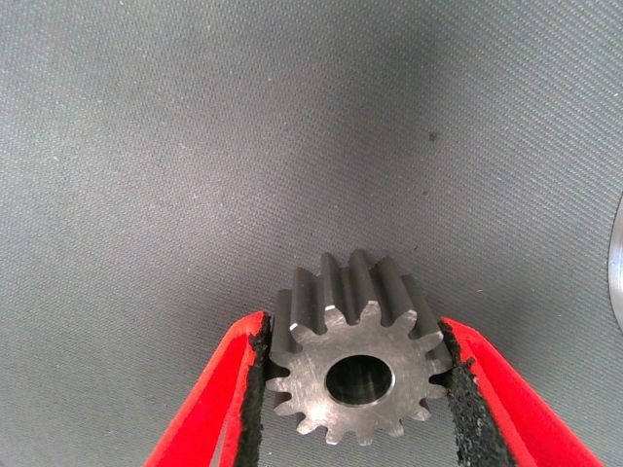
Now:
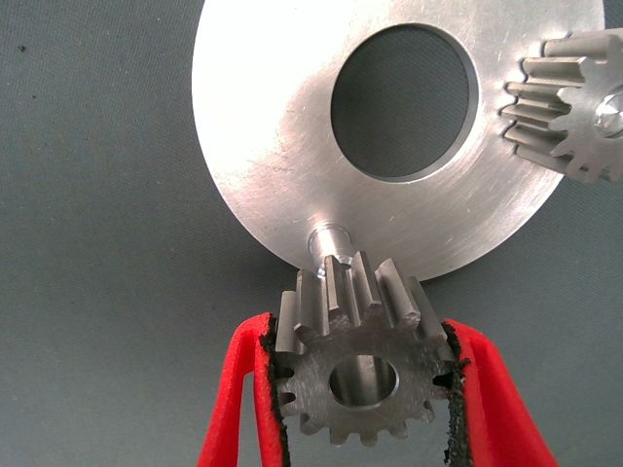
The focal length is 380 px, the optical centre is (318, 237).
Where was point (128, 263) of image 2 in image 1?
hidden
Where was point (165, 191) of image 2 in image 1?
[536, 300]
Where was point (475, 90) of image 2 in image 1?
out of view
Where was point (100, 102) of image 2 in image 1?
[502, 199]
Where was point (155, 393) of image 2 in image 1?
out of view
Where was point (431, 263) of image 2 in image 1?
out of view
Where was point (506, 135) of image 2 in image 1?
out of view
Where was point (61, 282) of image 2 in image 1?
hidden
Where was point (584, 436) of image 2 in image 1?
out of view
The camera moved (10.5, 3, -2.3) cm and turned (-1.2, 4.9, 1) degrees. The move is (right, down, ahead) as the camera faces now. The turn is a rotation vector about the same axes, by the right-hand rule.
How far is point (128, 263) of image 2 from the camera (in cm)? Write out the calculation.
In image 1: hidden, so can't triangulate
Depth by eye ≈ 14.2 cm
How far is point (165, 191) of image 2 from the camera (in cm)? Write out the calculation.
In image 1: (536, 300)
Lens distortion: small
Corrected for the turn = (536, 300) rotated by (1.2, -4.9, -1) degrees = (495, 286)
Disparity in x = 495 − 165 = 330 px
Pixels from centre = 495 − 318 = 177 px
Depth = (focal length × move right − pixels from centre × move ahead) / disparity = (380 × 10.5 − 177 × (-2.3)) / 330 = (3990 − (-407.1)) / 330 = 4397.1 / 330 = 13.3 cm
